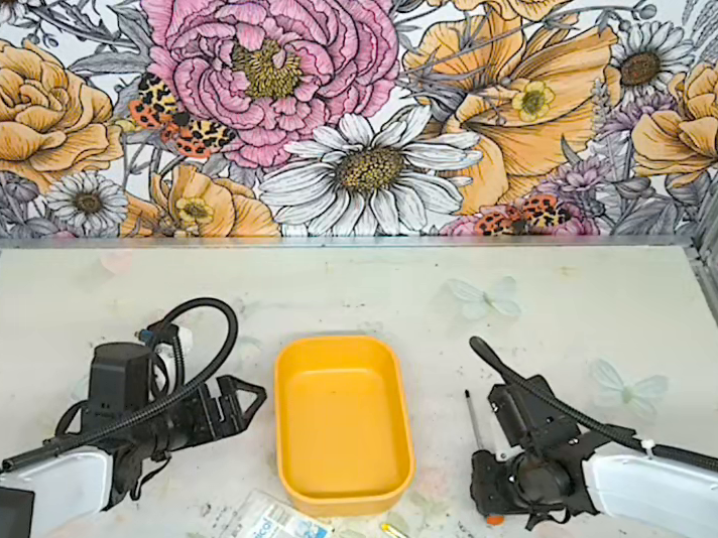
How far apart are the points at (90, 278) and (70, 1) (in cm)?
41.7
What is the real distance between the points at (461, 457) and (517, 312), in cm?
27.0
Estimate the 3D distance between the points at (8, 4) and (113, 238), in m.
0.410
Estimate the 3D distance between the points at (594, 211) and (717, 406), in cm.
36.8
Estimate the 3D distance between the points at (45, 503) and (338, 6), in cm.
70.7
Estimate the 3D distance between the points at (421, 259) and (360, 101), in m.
0.284
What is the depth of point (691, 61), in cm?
103.9
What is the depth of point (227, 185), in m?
1.198
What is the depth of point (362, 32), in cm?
100.5
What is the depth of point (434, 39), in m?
1.010
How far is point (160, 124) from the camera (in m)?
1.108
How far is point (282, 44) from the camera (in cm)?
101.2
